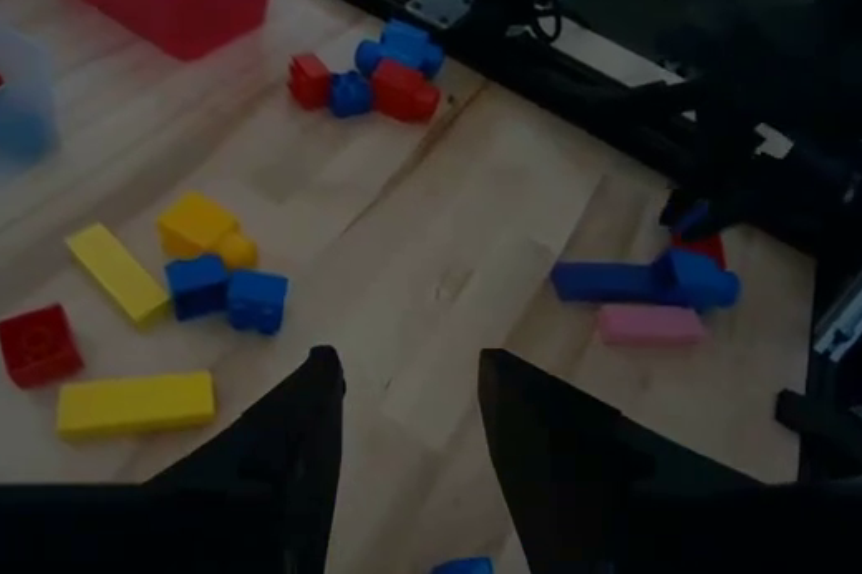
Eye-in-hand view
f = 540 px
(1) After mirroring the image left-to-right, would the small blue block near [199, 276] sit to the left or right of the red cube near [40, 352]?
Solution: left
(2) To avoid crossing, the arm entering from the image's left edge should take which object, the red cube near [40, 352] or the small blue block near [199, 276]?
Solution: the red cube
